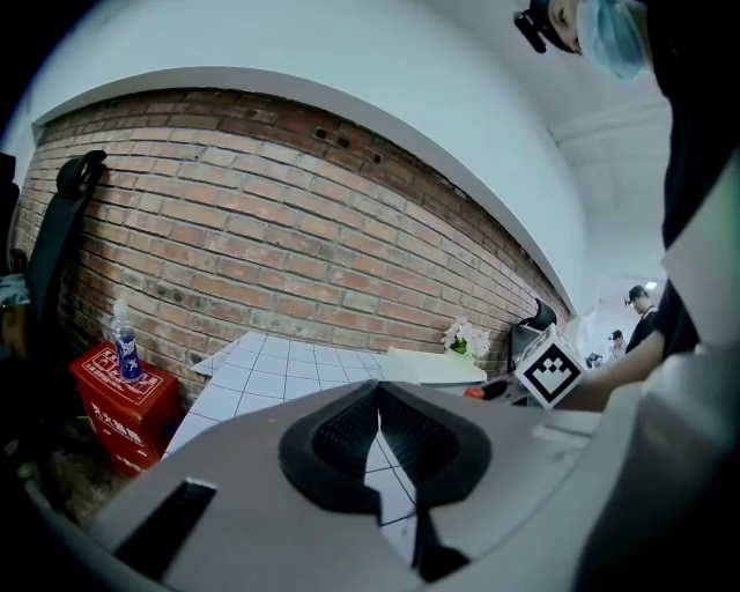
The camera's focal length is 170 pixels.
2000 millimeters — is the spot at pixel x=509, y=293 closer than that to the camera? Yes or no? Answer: yes
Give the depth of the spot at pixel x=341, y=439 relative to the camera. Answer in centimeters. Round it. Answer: about 7 centimeters
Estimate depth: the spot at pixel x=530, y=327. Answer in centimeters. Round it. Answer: about 85 centimeters
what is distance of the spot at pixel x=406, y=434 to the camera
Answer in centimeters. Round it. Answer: about 8 centimeters
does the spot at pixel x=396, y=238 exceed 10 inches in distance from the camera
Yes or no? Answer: yes
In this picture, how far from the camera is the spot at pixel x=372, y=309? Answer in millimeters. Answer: about 557 millimeters
